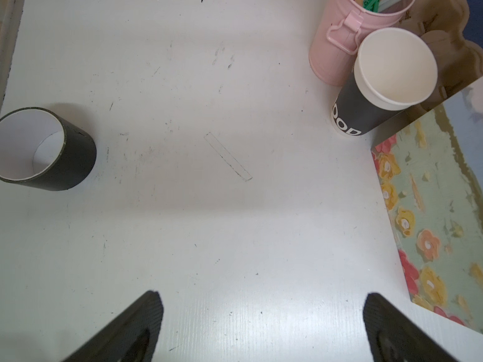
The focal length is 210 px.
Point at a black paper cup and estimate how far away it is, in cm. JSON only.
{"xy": [38, 152], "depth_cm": 28.3}
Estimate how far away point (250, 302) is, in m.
0.271
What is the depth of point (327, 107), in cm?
33.0
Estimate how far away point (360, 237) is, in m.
0.297
